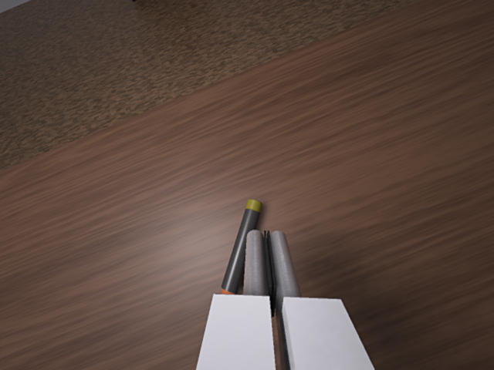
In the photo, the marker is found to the left of the gripper.
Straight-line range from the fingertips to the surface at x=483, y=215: 239mm.
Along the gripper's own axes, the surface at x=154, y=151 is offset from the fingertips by 166mm to the left, 32mm up and 175mm forward.
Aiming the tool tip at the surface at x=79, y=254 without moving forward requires 241mm to the left and 91mm down.
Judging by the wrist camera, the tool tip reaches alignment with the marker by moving down.
